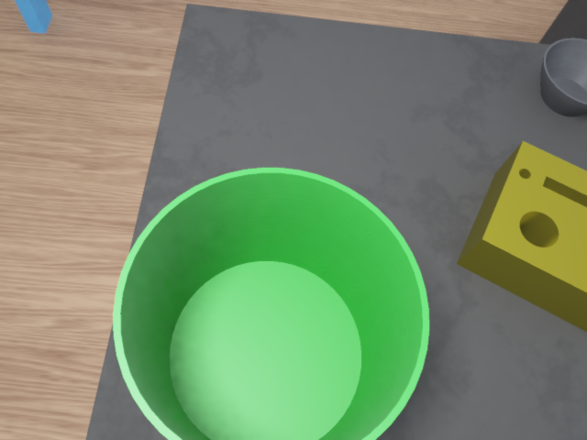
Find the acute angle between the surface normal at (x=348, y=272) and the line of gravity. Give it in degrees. 86 degrees
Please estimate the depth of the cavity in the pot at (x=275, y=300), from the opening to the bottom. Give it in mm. 139 mm
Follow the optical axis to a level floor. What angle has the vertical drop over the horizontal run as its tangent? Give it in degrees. 63 degrees
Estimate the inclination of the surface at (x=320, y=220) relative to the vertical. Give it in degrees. 2 degrees
